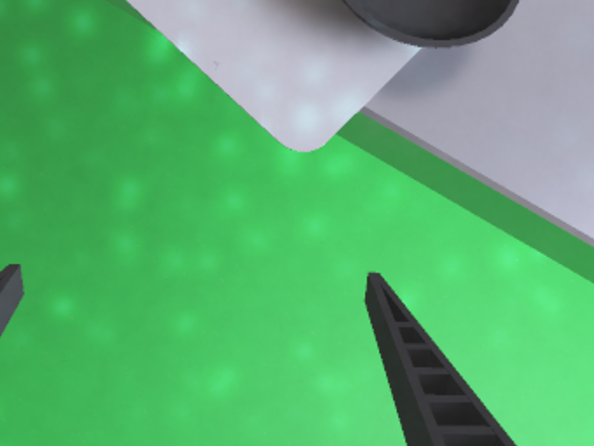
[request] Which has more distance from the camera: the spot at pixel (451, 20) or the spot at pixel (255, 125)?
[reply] The spot at pixel (255, 125).
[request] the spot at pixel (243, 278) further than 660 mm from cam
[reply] Yes.
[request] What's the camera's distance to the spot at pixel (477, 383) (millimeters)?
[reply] 1052 mm.
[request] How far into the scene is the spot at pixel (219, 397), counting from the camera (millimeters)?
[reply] 961 mm.
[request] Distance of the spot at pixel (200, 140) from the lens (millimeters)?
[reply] 1071 mm.
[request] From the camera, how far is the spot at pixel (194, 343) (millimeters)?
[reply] 976 mm.
